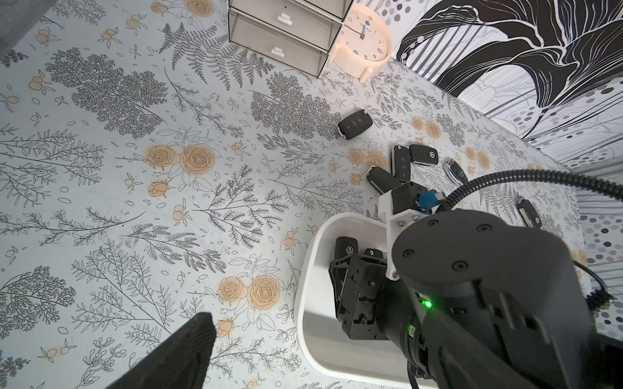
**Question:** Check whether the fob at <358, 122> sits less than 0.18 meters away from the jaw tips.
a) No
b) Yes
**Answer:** a

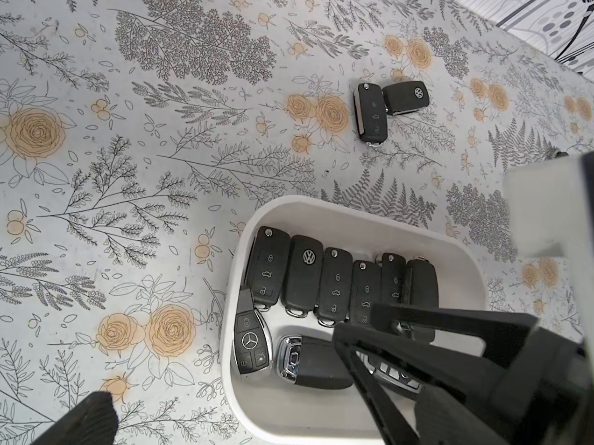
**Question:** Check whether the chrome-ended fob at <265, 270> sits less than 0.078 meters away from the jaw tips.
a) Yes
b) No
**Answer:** b

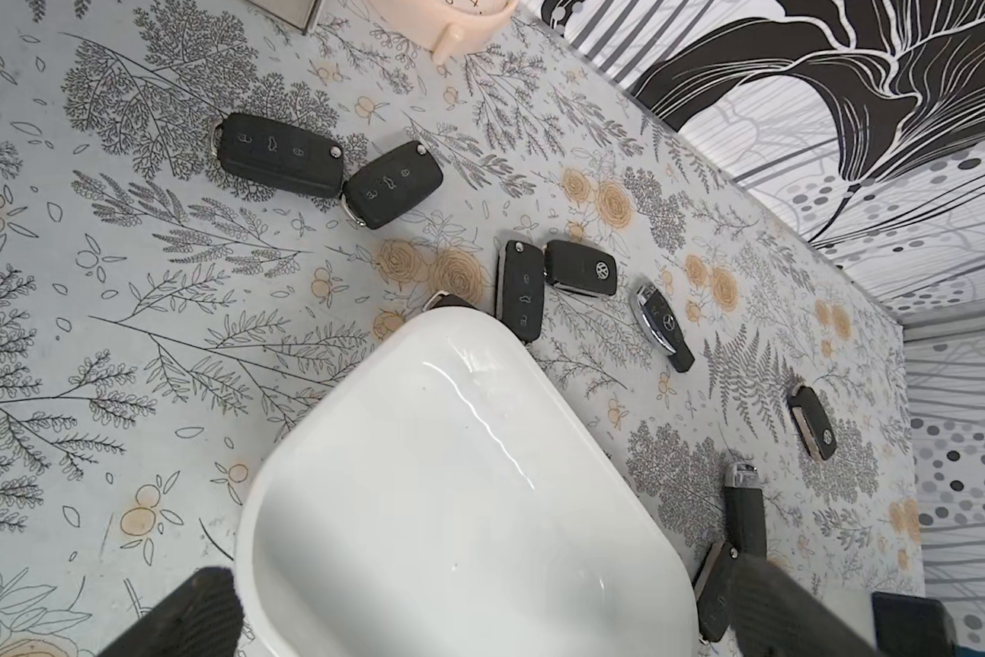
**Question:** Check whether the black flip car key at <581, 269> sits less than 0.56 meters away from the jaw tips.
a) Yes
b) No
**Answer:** a

